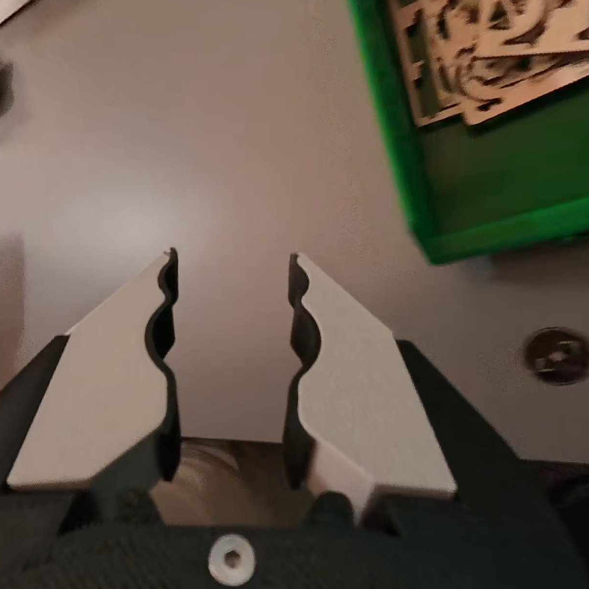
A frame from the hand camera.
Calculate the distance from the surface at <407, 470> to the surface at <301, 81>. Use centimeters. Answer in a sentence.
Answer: The actual distance between the surface at <407, 470> and the surface at <301, 81> is close to 31.9 centimeters.
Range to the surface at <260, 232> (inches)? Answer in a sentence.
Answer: The surface at <260, 232> lies at roughly 13.0 inches from the camera.
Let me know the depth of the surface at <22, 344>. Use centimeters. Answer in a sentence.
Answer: The surface at <22, 344> is at a depth of 43.5 centimeters.
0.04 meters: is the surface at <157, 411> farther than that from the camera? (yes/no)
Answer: yes
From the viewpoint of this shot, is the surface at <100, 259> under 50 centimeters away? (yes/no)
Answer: yes
